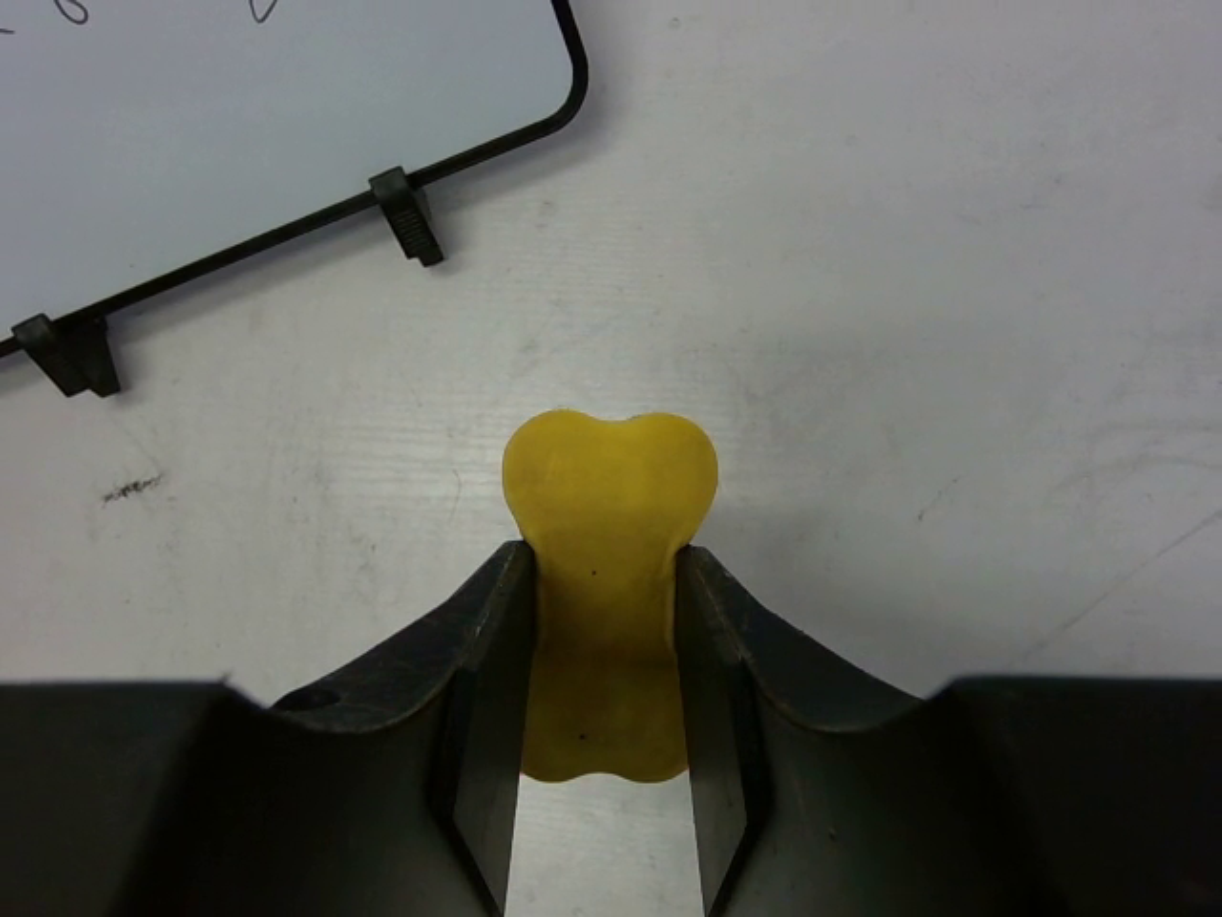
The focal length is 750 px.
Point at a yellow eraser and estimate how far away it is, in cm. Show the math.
Position in the image: (604, 495)
Opposite edges: (610, 423), (610, 772)
Apparent size = 772 - 423 = 349 px
True size ≈ 6.8 cm
Depth = focal length × true size / apparent size = 750 × 6.8 / 349 = 14.6 cm
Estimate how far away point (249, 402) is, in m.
0.301
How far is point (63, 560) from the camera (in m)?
0.304
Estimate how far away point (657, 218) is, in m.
0.286
